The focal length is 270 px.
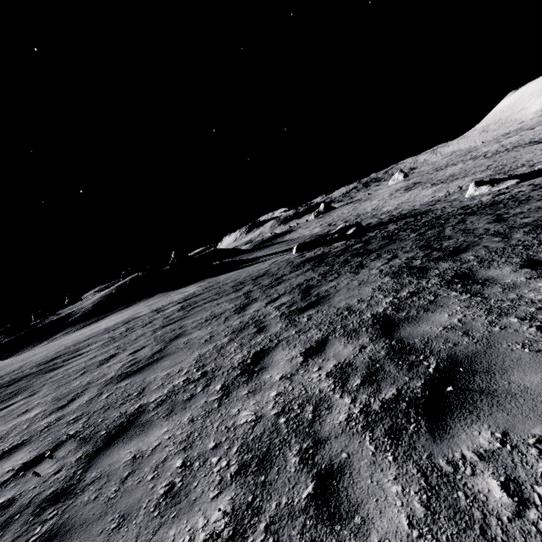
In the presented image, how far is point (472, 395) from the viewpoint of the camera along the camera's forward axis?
238 cm

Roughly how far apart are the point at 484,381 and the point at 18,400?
992cm

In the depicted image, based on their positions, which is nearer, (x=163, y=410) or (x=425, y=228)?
(x=163, y=410)

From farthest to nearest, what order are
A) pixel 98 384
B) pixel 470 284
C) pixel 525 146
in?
pixel 525 146 > pixel 98 384 > pixel 470 284

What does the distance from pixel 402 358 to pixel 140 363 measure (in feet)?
19.1

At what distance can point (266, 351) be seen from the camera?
188 inches

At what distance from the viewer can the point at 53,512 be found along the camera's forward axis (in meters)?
2.65

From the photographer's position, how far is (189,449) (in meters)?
2.91

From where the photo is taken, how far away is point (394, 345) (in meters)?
3.60

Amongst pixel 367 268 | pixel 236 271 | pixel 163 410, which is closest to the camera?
pixel 163 410

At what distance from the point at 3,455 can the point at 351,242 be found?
16120 mm

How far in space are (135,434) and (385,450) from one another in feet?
10.2

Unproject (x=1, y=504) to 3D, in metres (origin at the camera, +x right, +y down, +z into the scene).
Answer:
(-3.02, 2.62, 3.04)

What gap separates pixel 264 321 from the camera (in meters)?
6.52

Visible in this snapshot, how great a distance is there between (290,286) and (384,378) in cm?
653

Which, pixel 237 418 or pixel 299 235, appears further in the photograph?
pixel 299 235

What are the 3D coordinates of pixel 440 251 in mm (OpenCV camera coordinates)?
(4822, -565, 7695)

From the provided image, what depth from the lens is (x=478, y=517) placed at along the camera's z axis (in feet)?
5.03

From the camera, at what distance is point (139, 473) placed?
279 cm

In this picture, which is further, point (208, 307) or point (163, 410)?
point (208, 307)

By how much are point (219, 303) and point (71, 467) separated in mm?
7614

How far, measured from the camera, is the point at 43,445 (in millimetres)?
4047

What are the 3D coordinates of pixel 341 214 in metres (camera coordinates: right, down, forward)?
(20.37, -16.22, 78.06)
